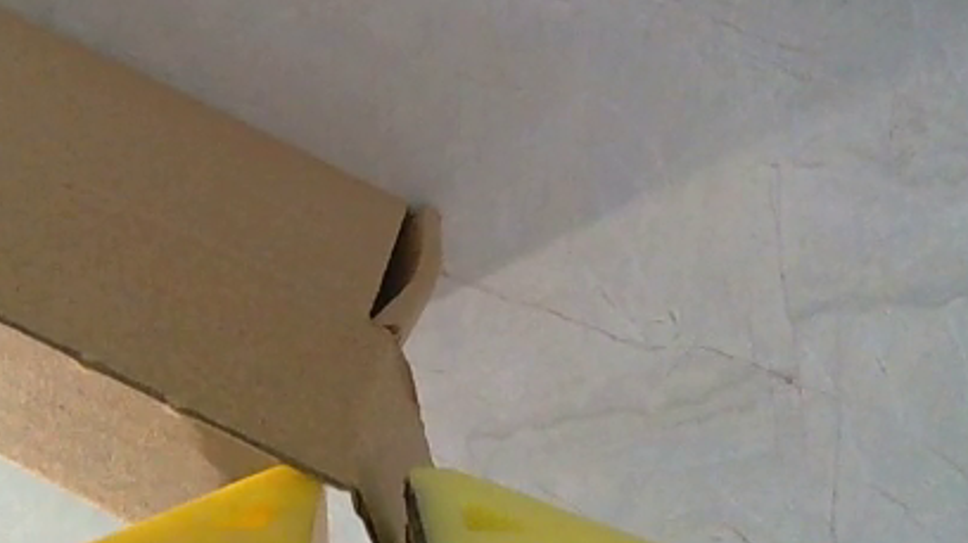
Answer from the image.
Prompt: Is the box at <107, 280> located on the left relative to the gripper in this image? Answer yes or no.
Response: Yes

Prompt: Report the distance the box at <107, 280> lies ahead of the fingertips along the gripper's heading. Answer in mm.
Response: 36 mm forward.

